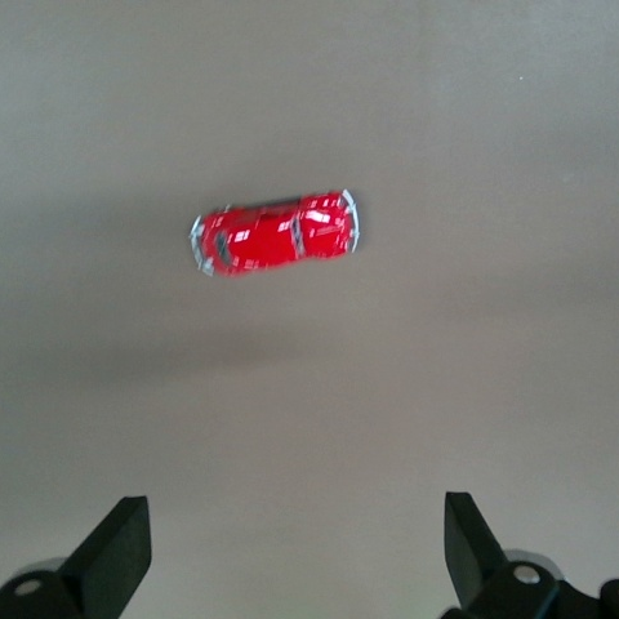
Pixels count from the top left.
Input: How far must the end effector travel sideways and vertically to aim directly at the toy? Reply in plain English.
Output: 0.029 m to the left and 0.101 m up.
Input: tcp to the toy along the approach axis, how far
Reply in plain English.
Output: That'd be 0.188 m.
